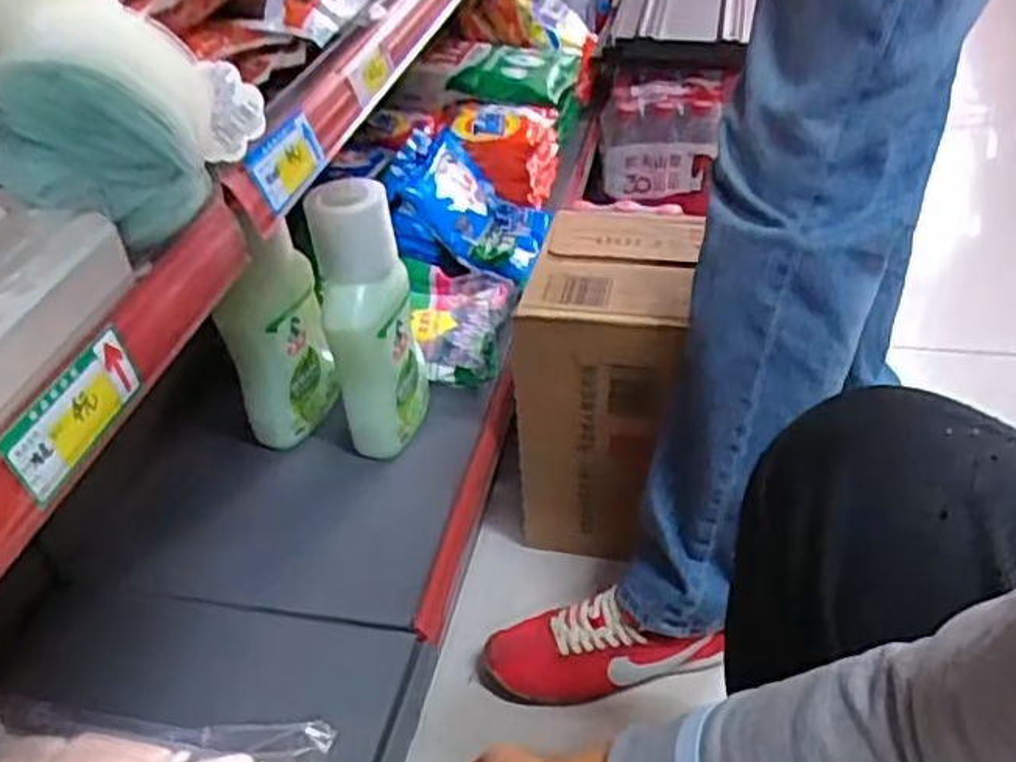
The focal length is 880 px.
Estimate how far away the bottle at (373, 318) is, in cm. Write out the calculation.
Opposite edges: (342, 178), (395, 458)
True size: about 28.2 cm
Apparent size = sqrt((395 - 342)^2 + (458 - 178)^2) = 285 px
Depth = focal length * true size / apparent size = 880 * 28.2 / 285 = 87.1 cm
